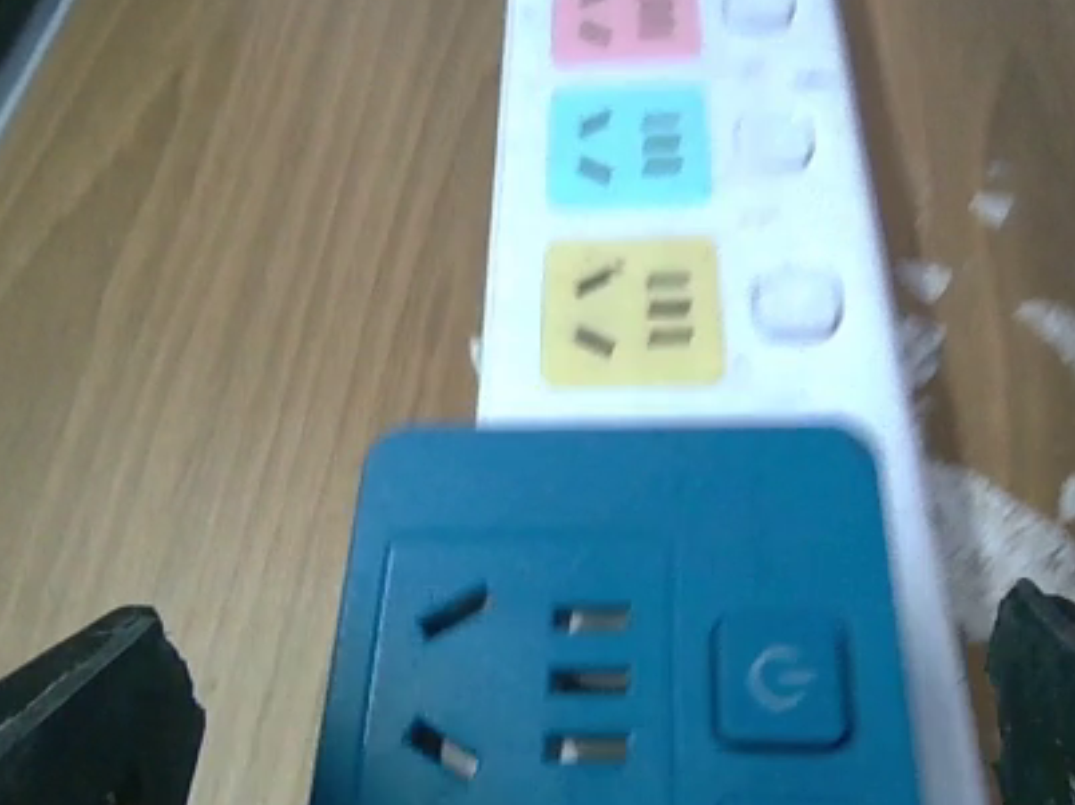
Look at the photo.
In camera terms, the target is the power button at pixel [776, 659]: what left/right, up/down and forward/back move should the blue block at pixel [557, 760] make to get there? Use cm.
right 2.2, up 0.9, forward 0.3
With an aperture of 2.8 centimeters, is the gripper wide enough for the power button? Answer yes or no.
Yes.
